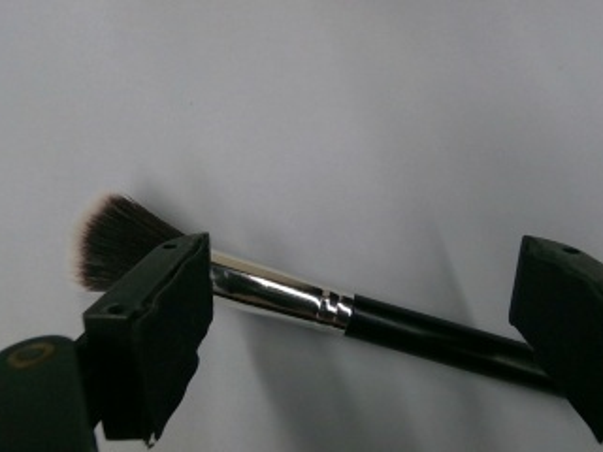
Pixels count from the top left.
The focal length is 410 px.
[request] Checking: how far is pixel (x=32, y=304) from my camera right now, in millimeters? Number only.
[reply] 120
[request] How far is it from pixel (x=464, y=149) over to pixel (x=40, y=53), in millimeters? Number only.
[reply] 141
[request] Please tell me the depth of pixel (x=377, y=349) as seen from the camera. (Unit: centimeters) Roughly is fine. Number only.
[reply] 12
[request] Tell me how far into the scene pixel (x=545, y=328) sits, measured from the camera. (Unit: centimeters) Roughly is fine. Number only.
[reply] 8
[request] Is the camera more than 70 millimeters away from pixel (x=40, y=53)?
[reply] Yes.
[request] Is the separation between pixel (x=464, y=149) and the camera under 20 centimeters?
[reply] Yes.
